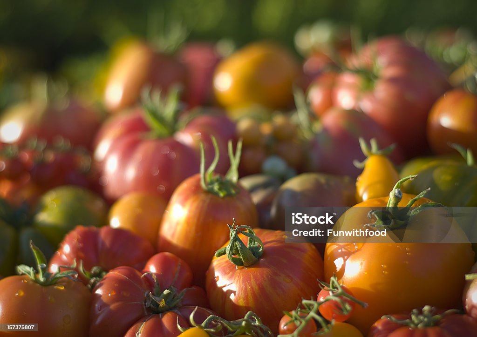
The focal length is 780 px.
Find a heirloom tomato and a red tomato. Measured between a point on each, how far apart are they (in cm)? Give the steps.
Heirloom tomato: pixel (204, 215), depth ≈ 49.1 cm
Red tomato: pixel (393, 89), depth ≈ 62.1 cm
Gap across the image ≈ 17.1 cm
Depth gap = 62.1 − 49.1 = 13.0 cm
Total distance = √(gap across the image² + depth gap²) = √(17.1² + 13.0²) = 21.5 cm
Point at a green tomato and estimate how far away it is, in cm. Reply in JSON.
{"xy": [68, 212], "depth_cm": 57.7}
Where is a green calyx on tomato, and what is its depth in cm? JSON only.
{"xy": [397, 213], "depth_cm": 44.5}
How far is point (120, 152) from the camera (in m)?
0.620
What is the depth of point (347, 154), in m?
0.587
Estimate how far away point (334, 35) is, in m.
0.832
